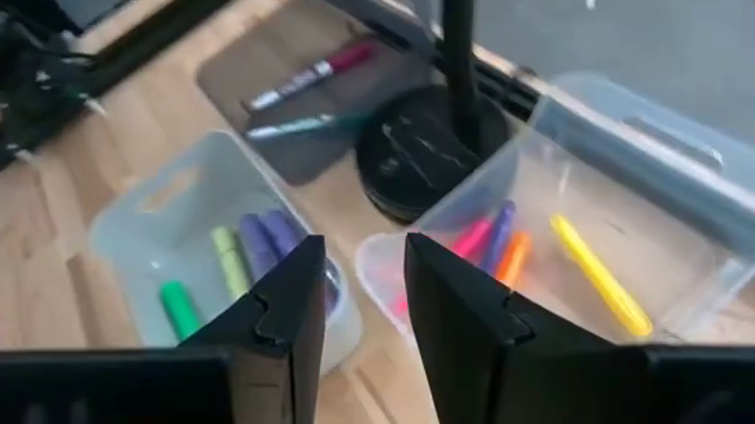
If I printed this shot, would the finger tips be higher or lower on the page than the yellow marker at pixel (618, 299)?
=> The finger tips are higher in the shot.
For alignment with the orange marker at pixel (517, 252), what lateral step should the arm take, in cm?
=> My estimate is 11.9 centimetres right.
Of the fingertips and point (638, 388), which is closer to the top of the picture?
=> The fingertips are closer to the top edge than point (638, 388).
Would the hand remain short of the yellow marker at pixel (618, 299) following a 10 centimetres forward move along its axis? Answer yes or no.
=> Yes.
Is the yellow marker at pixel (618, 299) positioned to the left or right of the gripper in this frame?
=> Right!
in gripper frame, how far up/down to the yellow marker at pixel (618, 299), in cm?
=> It's 11.0 centimetres down in the gripper's frame.
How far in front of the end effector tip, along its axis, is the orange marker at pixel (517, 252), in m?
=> I'd say 0.169 metres.
